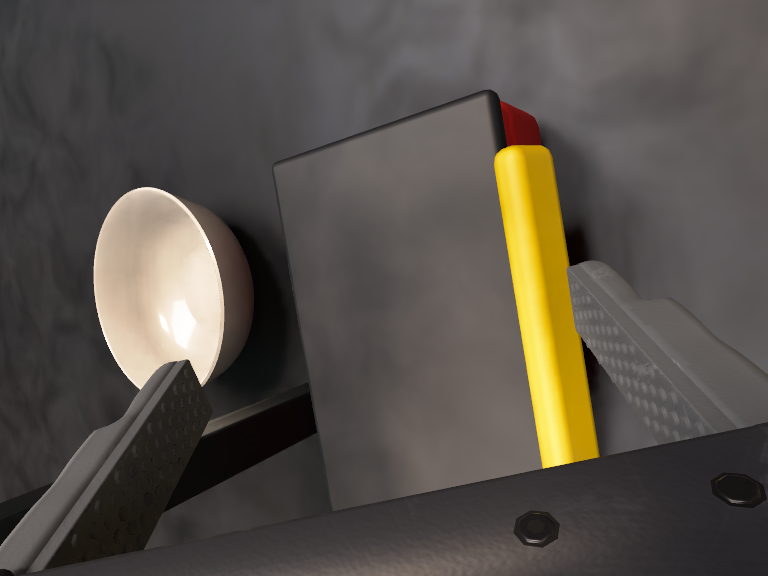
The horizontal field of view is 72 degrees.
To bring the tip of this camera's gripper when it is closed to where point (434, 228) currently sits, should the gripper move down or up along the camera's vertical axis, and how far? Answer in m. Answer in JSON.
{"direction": "up", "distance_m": 0.039}

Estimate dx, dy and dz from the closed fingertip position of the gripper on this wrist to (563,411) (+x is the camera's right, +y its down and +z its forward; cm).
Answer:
(5.9, 2.4, 1.6)

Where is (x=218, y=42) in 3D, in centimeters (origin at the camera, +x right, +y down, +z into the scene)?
(-10.6, -15.7, 34.0)

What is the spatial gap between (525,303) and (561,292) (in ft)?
0.043

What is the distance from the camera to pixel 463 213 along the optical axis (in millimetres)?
197

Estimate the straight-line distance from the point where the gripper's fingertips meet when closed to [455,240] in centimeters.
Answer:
6.3

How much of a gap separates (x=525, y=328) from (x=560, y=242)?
0.101ft

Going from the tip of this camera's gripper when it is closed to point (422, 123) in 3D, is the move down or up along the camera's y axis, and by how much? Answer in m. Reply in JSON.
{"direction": "up", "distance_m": 0.078}

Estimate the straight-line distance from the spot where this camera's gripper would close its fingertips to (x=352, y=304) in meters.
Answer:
0.075

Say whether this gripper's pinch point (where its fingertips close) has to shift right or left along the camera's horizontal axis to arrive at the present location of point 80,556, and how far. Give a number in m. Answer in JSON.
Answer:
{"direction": "left", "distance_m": 0.055}

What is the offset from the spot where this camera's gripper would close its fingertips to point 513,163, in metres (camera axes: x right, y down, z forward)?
(0.042, -0.056, 0.013)

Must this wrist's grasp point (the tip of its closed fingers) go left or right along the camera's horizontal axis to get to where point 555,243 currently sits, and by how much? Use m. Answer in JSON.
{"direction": "right", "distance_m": 0.058}

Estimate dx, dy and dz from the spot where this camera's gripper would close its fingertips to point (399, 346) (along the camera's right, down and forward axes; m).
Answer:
(0.008, 0.008, 0.063)

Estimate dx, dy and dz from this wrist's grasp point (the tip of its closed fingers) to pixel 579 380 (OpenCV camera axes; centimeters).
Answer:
(6.6, 1.5, 2.1)

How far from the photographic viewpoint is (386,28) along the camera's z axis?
271mm

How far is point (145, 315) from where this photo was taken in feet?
1.243

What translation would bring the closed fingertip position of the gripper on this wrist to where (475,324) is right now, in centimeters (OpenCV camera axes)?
(3.6, -0.2, 4.4)

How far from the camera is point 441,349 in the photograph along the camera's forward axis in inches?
8.20

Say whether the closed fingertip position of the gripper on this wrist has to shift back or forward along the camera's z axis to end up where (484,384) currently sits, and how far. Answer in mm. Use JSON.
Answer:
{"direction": "forward", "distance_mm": 45}

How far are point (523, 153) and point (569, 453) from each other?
97 mm
